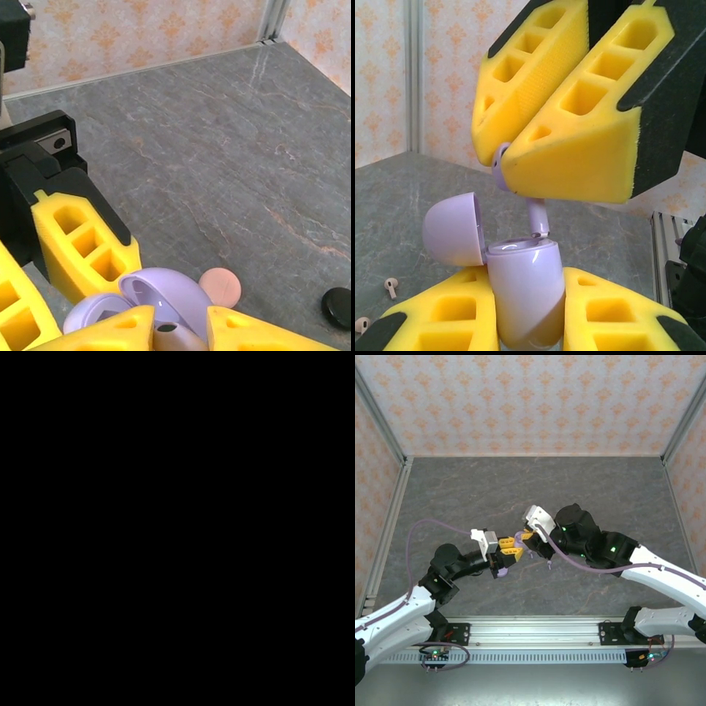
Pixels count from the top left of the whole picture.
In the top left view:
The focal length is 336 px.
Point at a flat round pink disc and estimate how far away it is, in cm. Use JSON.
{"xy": [220, 286], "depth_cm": 37.7}
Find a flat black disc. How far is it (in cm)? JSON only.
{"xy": [343, 307], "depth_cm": 37.6}
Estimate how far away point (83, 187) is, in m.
0.133
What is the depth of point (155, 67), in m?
0.651
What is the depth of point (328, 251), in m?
0.440
